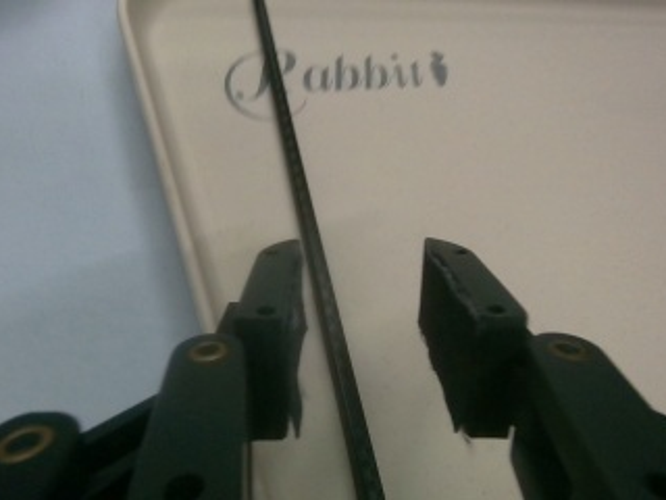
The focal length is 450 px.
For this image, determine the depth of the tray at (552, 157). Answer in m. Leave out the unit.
0.199
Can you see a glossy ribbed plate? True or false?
false
